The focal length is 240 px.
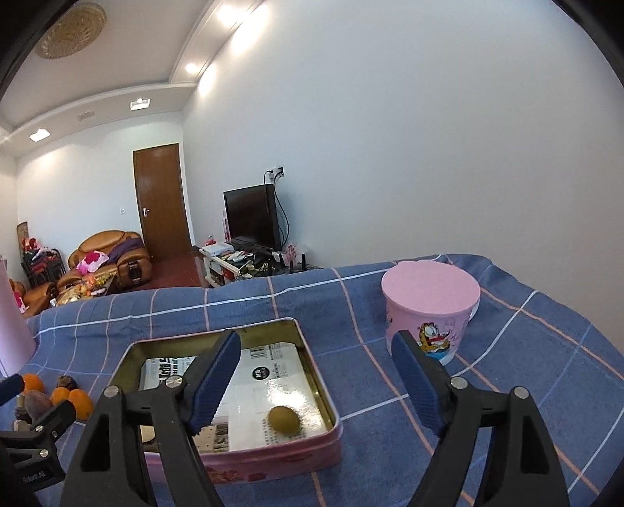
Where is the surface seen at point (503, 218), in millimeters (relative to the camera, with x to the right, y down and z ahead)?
(673, -181, 645)

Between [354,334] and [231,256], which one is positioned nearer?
[354,334]

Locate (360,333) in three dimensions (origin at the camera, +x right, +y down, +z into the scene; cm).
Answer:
(5.6, 7.9, 28.3)

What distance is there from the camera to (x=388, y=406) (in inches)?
7.01

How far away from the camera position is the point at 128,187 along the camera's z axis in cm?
298.0

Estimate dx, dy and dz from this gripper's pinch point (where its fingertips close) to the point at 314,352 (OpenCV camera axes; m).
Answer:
(-0.002, 0.060, 0.135)

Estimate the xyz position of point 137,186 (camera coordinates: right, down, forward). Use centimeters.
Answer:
(-302.2, -140.6, 309.4)

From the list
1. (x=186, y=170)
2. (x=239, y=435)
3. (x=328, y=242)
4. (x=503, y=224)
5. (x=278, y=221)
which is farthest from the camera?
(x=186, y=170)

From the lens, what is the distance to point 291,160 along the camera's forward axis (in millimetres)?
1430

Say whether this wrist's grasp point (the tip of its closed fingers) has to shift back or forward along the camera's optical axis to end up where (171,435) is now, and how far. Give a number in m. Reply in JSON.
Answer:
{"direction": "back", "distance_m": 0.085}

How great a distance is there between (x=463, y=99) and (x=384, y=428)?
39.77 inches

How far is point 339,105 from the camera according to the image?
3.392 ft

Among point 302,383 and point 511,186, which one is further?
point 511,186

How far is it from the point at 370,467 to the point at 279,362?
5.95 inches

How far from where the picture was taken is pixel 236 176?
2.068m

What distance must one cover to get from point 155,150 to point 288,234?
353.9 cm

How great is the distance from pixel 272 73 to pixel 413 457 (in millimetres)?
2005

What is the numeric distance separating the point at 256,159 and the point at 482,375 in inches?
76.33

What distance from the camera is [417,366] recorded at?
0.263ft

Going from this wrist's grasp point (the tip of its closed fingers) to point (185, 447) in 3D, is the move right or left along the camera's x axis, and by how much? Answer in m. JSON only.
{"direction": "left", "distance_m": 0.034}

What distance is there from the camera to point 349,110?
100.2cm

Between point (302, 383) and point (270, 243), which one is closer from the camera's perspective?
point (302, 383)

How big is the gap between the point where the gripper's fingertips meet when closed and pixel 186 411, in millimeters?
83

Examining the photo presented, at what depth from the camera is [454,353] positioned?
0.697 ft

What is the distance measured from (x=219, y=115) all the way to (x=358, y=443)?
2.855 meters

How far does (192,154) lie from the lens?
3.022m

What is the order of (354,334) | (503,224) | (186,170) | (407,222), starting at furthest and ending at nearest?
(186,170)
(407,222)
(503,224)
(354,334)
